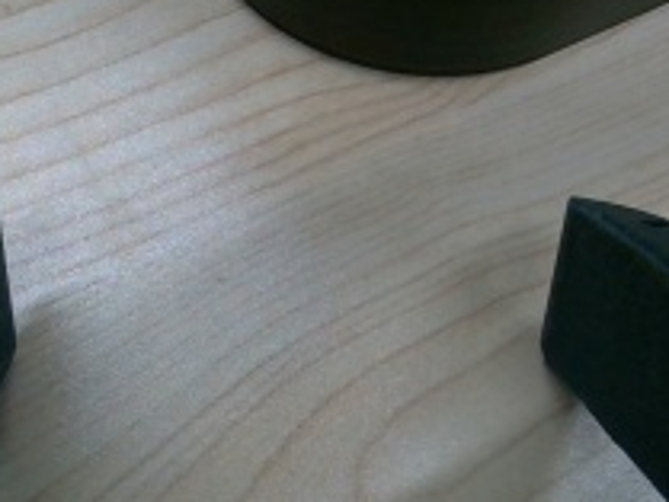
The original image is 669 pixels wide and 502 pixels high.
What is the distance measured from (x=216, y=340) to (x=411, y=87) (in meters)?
0.056

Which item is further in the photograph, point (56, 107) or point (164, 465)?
point (56, 107)

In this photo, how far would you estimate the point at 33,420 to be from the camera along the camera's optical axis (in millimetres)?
90

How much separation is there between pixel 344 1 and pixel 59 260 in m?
0.060

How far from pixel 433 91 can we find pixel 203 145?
0.041 m

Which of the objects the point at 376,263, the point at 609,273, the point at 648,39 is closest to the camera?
the point at 609,273

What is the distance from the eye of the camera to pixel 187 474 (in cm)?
9.1

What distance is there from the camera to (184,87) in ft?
0.384

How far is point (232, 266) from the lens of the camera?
104mm

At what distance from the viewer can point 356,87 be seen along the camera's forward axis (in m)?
0.122

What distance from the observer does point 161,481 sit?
90 mm

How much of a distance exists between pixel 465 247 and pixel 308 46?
0.045 meters

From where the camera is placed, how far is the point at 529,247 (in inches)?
4.44

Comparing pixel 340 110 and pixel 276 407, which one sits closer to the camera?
pixel 276 407

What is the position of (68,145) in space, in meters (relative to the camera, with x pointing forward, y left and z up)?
(0.109, 0.043, 0.017)

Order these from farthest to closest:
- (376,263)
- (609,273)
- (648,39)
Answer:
(648,39) → (376,263) → (609,273)

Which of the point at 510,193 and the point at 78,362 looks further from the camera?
the point at 510,193

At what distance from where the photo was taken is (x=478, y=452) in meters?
0.098

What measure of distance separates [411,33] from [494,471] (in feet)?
0.219

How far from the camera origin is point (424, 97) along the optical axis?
0.123 m

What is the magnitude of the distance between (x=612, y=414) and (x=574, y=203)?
26 millimetres

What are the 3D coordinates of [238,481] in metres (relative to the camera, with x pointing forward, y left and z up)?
(0.091, 0.013, -0.031)

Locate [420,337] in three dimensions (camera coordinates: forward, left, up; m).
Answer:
(0.104, -0.012, -0.013)
